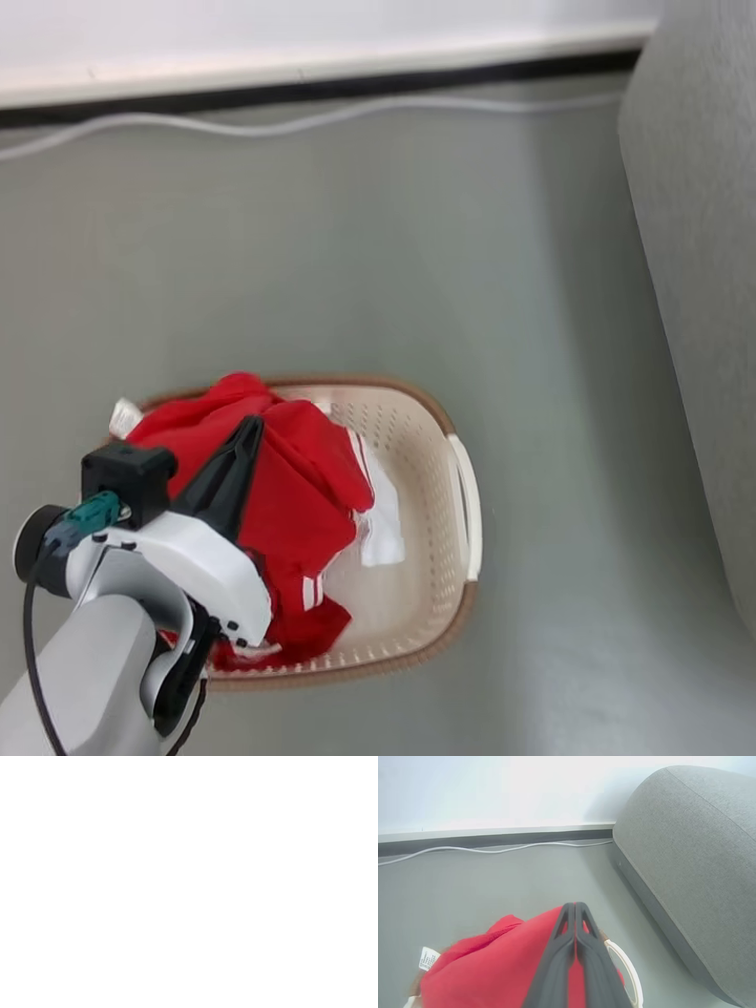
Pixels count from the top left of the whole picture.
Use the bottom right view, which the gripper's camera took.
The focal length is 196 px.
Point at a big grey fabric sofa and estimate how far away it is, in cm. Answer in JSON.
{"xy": [722, 873], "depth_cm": 35.1}
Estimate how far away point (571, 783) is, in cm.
55.7
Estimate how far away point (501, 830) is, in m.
0.585
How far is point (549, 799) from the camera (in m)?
0.574
